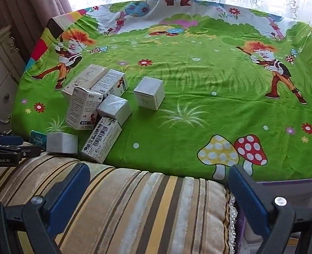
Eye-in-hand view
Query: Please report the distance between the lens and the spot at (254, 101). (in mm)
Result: 302mm
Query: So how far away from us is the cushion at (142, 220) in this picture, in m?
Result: 0.155m
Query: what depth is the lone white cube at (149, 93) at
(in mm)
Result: 288mm
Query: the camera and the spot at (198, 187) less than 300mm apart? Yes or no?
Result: Yes
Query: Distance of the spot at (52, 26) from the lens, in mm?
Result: 427mm
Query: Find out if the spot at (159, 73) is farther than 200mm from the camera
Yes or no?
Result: Yes
